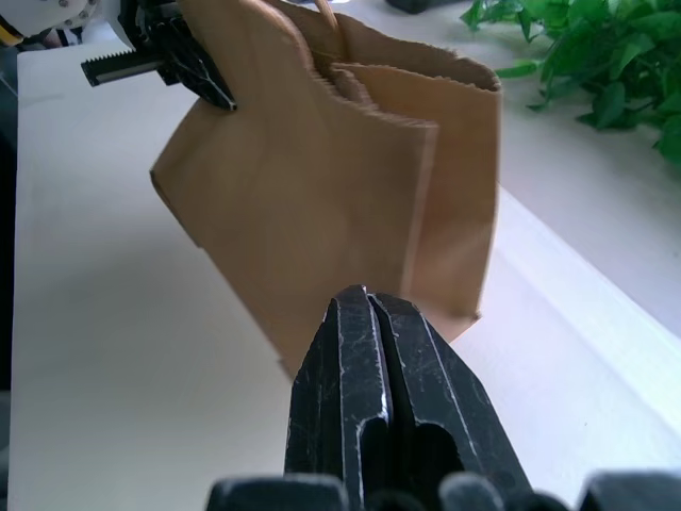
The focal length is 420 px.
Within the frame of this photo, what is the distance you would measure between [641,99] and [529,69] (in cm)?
12.4

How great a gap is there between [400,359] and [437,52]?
11.4cm

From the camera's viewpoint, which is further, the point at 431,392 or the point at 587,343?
the point at 587,343

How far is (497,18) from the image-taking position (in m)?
0.579

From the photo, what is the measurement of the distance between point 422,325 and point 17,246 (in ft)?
1.126

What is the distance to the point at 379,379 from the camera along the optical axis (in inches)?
2.46

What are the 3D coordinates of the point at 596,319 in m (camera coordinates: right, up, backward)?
(0.166, -0.042, -0.266)

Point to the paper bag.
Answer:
(351, 181)

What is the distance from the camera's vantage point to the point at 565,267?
0.964 ft

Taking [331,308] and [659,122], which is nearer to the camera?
[331,308]

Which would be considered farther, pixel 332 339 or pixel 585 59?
pixel 585 59

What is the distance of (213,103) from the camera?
226 mm

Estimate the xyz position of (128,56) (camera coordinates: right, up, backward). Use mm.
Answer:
(-122, 116, -243)

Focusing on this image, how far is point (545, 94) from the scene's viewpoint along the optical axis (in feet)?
1.448

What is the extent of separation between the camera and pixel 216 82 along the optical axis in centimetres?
21.5

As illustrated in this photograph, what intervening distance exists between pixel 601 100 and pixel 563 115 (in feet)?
0.115

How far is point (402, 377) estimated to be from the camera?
0.206ft

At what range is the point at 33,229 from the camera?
0.320 meters
